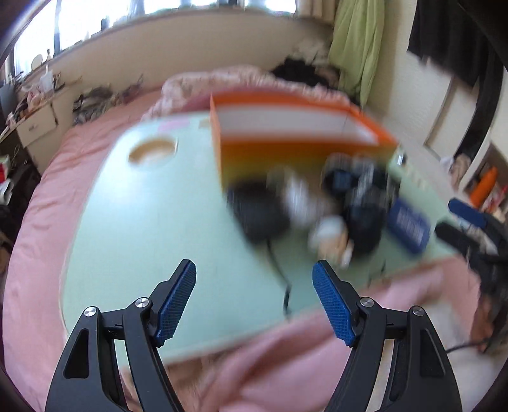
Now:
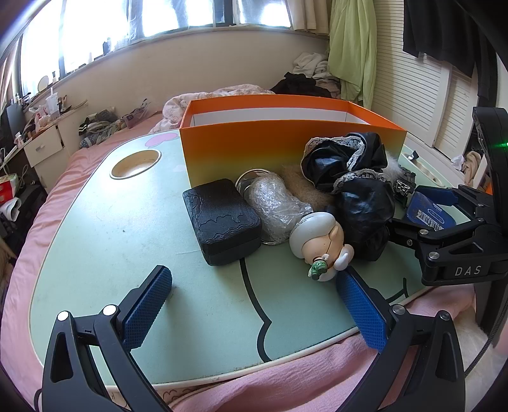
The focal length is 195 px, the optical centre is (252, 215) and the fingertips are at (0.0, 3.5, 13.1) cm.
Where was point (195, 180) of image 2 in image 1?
[227, 178]
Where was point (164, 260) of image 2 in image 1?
[204, 246]
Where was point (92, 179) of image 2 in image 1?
[108, 165]
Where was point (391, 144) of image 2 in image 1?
[384, 154]
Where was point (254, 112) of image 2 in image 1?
[270, 114]
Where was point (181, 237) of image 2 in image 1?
[217, 227]
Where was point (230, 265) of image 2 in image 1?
[261, 248]
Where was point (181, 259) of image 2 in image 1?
[221, 246]
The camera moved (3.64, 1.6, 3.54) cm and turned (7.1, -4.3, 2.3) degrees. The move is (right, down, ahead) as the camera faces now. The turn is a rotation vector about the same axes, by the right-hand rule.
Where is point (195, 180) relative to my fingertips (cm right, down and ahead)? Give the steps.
Match in image 1: (227, 178)
Lens distortion: small
Corrected for the turn = (227, 178) rotated by (-7.1, 4.3, -2.3) degrees = (241, 203)
Parallax in x = 241 - 195 = 46 px
Pixels from centre = 241 - 252 = -11 px
Depth = (focal length * move right - pixels from centre * move ahead) / parallax = (195 * 3.64 - (-11) * 3.54) / 46 = (709.8 - (-38.94)) / 46 = 748.74 / 46 = 16.3 cm
Right of the camera ≈ -5.0 cm
Down from the camera ≈ -3.1 cm
Offset = (right, down, depth) - fingertips = (-5.0, -3.1, 16.3) - (0.0, 3.5, 13.1) = (-5.0, -6.6, 3.2) cm
Between the fingers? no
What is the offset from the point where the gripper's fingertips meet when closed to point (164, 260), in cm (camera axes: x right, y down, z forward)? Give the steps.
Match in image 1: (204, 246)
Lens distortion: too large to triangulate
Estimated depth ≈ 13.2 cm
Right of the camera ≈ -6.5 cm
Down from the camera ≈ 3.3 cm
Offset = (right, down, depth) - fingertips = (-6.5, 3.3, 13.2) - (0.0, 3.5, 13.1) = (-6.5, -0.2, 0.1) cm
Between the fingers? no
